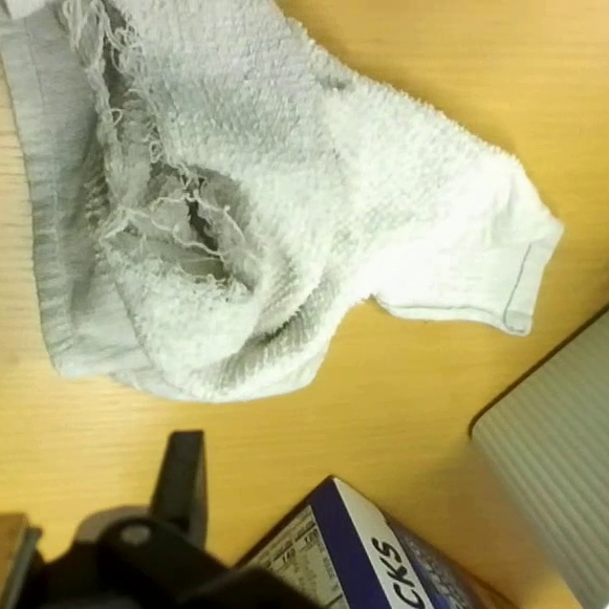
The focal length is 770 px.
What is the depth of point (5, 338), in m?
0.394
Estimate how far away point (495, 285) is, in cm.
42.3
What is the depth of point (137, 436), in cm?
44.1
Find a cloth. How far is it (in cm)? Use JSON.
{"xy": [262, 192], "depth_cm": 31.6}
